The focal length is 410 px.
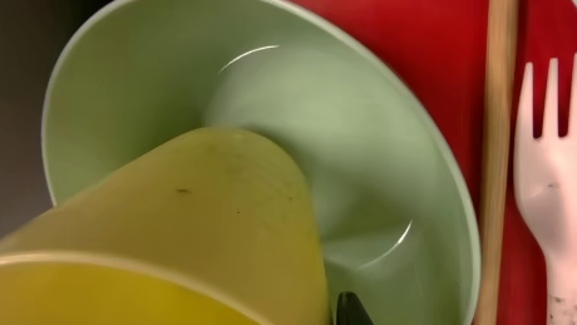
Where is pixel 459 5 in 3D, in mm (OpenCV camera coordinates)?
(46, -42, 104)

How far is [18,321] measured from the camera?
101 millimetres

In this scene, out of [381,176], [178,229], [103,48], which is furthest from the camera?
[381,176]

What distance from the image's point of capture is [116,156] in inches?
5.09

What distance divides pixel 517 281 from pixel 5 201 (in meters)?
0.18

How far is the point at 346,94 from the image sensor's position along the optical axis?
0.12 meters

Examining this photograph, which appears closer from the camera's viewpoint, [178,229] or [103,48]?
[178,229]

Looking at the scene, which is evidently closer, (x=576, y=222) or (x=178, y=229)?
(x=178, y=229)

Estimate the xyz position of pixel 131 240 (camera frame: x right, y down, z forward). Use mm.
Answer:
(-27, 13, 72)

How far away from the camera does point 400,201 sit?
0.13m

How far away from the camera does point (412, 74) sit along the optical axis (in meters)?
0.12

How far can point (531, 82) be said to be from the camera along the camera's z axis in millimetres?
101

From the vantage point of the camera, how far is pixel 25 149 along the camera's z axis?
0.15 m

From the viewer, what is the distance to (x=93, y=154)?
125mm

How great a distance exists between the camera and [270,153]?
5.03 inches

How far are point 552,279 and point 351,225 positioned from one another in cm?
6.3

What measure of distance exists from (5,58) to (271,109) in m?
0.08

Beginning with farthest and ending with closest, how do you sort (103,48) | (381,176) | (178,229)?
(381,176), (103,48), (178,229)

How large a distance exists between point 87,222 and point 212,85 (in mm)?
67

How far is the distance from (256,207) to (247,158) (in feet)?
0.08

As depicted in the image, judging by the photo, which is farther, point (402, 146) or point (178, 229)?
point (402, 146)

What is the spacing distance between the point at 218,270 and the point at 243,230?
0.051 ft

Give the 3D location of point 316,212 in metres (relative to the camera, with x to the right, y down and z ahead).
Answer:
(0.010, 0.017, 0.141)
